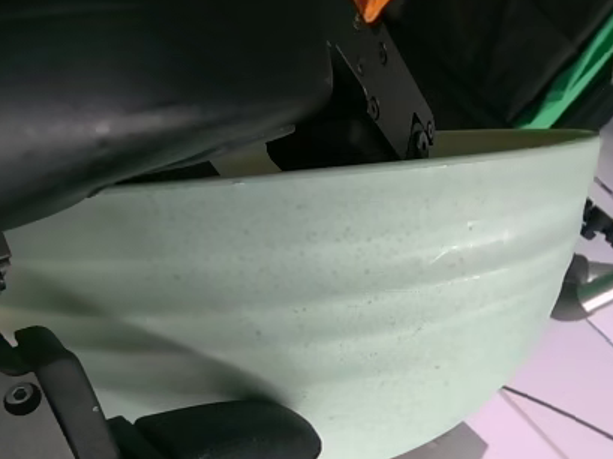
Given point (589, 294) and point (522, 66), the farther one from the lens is point (589, 294).
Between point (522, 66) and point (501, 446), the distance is 173 centimeters.
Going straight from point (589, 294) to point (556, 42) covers 80 centimeters.
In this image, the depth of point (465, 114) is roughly 79 centimeters.
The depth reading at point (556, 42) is 71 centimeters.
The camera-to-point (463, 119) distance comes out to 79 centimeters.
